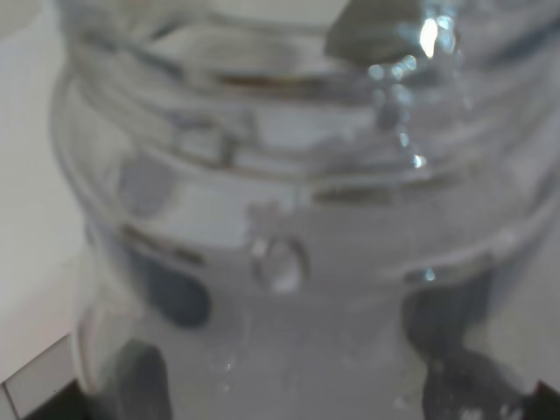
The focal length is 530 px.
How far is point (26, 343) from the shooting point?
1.528ft

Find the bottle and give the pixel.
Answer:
(280, 220)

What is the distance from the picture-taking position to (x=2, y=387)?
0.463m

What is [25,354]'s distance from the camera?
0.464 m

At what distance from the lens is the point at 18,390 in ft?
1.510

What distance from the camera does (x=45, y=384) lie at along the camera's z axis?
45.9 cm
